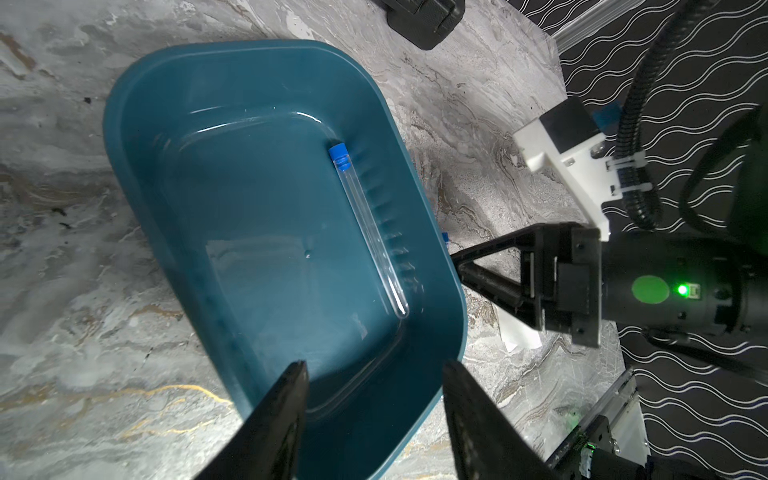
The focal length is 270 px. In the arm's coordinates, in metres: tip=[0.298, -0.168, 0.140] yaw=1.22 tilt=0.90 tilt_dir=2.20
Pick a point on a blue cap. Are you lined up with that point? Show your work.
Blue cap: pixel (340, 155)
Spot straight below the gripper: (279, 339)
Error right in the image ≈ 0.038 m
Error up in the image ≈ 0.142 m
Image right, in the arm's axes = (cos(yaw), sin(yaw)) = (cos(1.22), sin(1.22)) = (0.344, 0.939)
Image up, in the arm's axes = (-sin(yaw), cos(yaw)) = (-0.939, 0.344)
Move = error right · image right + error up · image up = 0.038 · (0.344, 0.939) + 0.142 · (-0.939, 0.344) = (-0.120, 0.085) m
Target = tip + move = (0.298, -0.168) + (-0.120, 0.085) = (0.178, -0.083) m
Distance to move = √((-0.120)² + 0.085²) = 0.147 m
Lined up (within 0.02 m)? 0.147 ≥ 0.02, so no
